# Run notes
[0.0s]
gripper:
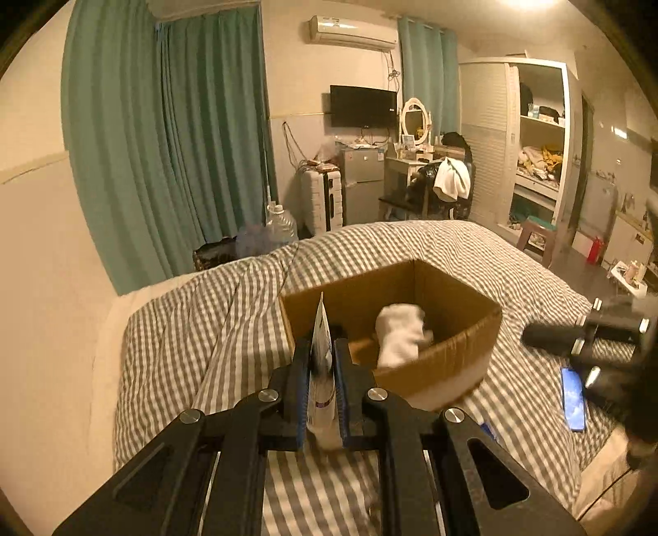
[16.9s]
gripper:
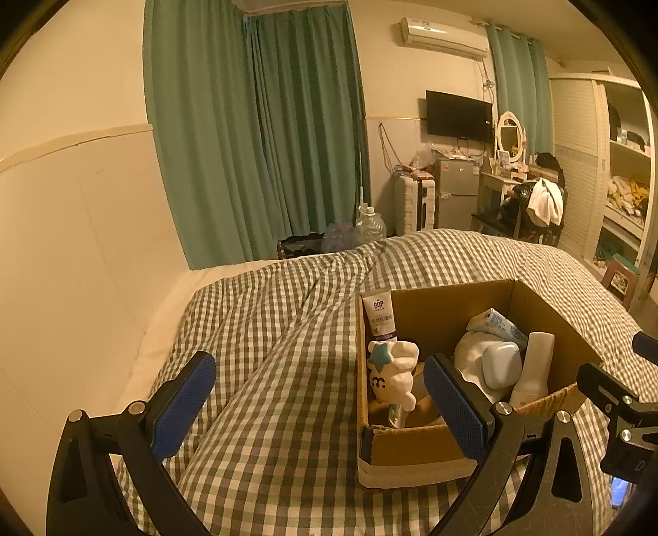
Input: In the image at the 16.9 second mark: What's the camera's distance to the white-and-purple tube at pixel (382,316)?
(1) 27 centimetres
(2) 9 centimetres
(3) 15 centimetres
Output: 1
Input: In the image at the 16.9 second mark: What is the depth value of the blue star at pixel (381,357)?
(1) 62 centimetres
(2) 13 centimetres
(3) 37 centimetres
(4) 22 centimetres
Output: 4
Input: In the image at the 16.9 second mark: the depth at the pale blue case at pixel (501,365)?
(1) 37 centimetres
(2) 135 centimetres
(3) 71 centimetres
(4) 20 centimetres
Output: 4
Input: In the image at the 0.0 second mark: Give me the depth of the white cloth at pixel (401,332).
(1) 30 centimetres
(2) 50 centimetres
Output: 1
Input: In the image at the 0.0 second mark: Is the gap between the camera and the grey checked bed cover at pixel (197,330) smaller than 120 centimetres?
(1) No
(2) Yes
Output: 2
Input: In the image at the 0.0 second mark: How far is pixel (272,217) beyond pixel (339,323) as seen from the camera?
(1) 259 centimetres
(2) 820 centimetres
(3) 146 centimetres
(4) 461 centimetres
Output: 3
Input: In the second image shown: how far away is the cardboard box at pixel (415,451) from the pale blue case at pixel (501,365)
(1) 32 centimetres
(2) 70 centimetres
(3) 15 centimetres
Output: 3
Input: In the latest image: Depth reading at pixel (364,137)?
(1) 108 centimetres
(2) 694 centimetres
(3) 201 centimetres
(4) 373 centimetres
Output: 3
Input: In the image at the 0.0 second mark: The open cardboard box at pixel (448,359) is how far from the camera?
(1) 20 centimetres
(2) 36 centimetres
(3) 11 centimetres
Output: 1
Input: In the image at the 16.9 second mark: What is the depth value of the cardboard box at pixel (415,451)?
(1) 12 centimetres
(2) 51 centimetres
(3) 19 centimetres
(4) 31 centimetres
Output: 1
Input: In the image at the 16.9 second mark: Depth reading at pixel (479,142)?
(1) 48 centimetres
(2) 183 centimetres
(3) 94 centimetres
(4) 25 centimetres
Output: 2
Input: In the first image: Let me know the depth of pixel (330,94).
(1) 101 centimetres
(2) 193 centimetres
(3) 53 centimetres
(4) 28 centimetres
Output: 2
